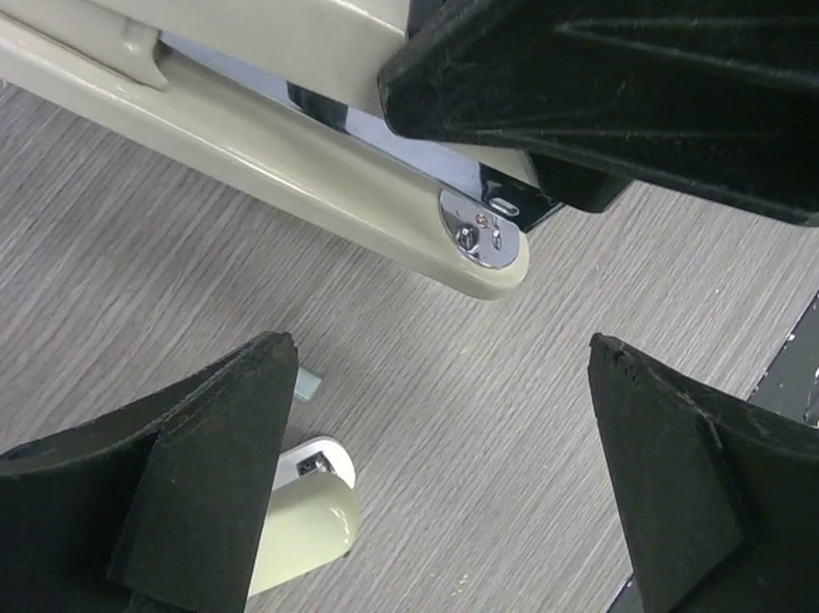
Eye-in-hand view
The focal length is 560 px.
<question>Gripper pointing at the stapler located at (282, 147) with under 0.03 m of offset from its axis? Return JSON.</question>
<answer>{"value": false}</answer>
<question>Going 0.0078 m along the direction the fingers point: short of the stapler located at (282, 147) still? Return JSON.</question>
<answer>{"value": true}</answer>
